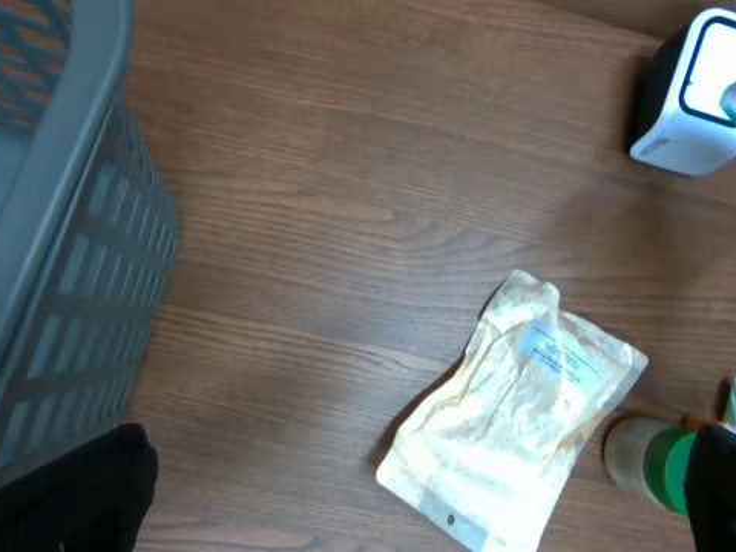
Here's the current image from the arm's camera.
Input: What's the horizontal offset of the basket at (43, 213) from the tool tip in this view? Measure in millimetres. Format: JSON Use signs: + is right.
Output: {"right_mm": -112}
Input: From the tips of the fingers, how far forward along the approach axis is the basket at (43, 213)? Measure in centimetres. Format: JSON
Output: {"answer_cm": 7.9}
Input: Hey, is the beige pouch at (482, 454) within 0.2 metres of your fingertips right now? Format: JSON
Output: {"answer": false}
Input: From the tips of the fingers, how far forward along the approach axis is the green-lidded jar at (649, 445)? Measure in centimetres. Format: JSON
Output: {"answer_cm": 21.8}
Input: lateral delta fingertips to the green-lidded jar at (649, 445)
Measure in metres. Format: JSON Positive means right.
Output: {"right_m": 0.196}
